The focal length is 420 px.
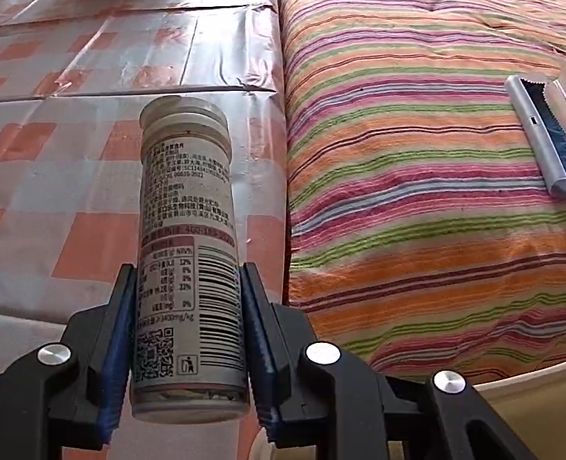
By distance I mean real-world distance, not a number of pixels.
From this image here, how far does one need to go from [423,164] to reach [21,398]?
0.953 ft

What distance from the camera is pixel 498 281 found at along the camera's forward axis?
9.87 inches

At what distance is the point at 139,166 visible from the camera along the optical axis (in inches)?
11.45

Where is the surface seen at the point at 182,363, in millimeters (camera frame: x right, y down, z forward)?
(-21, 30, 89)

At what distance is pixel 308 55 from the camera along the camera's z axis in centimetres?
46.8

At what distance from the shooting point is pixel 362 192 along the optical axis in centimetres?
29.6

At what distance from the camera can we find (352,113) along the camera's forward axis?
35.8cm

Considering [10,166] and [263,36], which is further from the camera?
[263,36]

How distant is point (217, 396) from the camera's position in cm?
8.8

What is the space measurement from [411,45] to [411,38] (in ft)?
0.07

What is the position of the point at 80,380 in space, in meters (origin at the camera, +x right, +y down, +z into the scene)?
(-0.038, 0.031, 0.073)

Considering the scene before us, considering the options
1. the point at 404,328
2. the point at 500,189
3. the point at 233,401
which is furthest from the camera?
the point at 500,189

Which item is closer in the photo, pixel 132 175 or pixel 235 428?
pixel 235 428

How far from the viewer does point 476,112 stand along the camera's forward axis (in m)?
0.35

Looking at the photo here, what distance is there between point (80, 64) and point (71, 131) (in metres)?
0.15

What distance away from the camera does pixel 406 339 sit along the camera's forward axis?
257mm

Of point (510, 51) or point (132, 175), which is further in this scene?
point (510, 51)

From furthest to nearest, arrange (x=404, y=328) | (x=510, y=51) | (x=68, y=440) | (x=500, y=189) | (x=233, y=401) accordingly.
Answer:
(x=510, y=51), (x=500, y=189), (x=404, y=328), (x=233, y=401), (x=68, y=440)

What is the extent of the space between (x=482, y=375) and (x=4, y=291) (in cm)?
35.8

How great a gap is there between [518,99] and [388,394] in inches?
14.18

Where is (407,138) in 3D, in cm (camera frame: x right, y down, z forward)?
(10.1, -6.9, 32.1)

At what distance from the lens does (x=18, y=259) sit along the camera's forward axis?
22.5cm

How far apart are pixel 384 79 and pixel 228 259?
0.34 meters
